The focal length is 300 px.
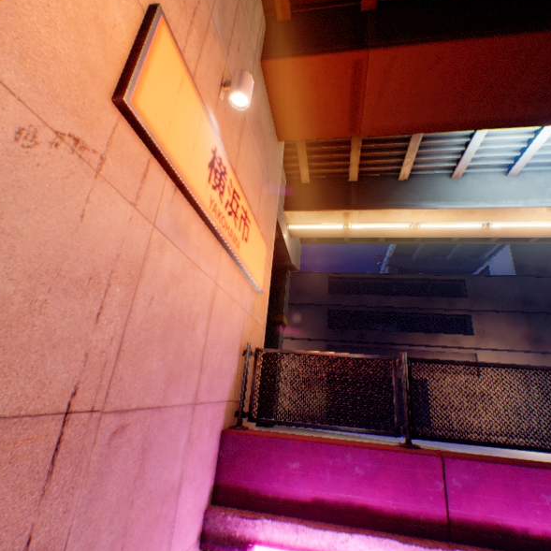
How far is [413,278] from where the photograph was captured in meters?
25.3

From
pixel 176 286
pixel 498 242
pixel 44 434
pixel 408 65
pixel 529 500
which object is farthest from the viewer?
pixel 498 242

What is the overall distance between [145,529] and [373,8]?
350 inches

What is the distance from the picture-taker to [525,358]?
71.0ft

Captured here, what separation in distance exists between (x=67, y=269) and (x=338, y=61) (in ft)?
20.7

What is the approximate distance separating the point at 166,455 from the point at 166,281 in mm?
1680

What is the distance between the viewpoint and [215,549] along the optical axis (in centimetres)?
370

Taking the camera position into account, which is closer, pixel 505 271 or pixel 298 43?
pixel 298 43

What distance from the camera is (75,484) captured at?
1.94 meters

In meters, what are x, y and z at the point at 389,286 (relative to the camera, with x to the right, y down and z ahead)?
(10.21, 0.97, 26.42)

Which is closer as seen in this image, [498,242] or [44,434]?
[44,434]

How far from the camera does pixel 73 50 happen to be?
182cm

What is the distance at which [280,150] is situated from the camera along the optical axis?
8265mm

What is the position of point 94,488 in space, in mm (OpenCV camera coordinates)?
(-1221, 1436, 2085)

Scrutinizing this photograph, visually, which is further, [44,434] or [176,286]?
[176,286]

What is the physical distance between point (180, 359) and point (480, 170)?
11677 millimetres

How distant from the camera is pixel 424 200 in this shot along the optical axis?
10190 millimetres

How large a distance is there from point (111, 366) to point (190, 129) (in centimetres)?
233

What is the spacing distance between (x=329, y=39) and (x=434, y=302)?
75.4ft

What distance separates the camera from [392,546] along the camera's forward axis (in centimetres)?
340

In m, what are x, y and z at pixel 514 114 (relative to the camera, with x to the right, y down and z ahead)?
(5.37, -3.61, 6.48)

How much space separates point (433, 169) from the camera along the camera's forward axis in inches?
413

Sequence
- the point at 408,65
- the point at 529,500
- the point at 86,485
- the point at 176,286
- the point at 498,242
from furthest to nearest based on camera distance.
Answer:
the point at 498,242, the point at 408,65, the point at 529,500, the point at 176,286, the point at 86,485
